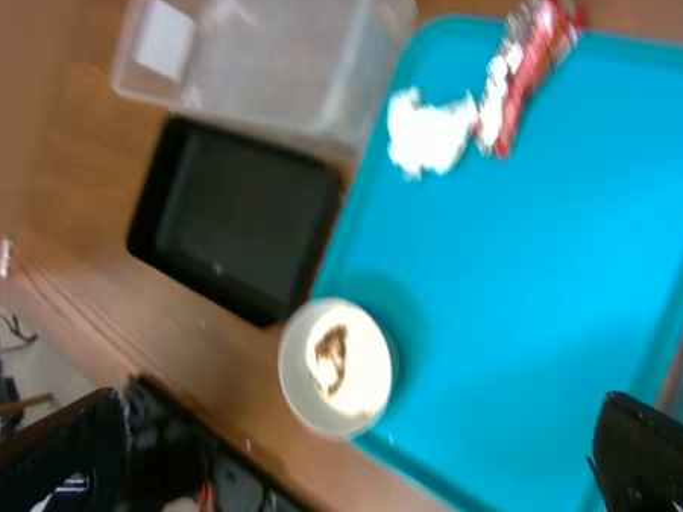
Along the direction of approach, how far does the bowl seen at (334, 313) lie ahead of the tips? No need to be exact.
0.34 meters.
Which way should the end effector shift to line up with the bowl, left or right?
Left.
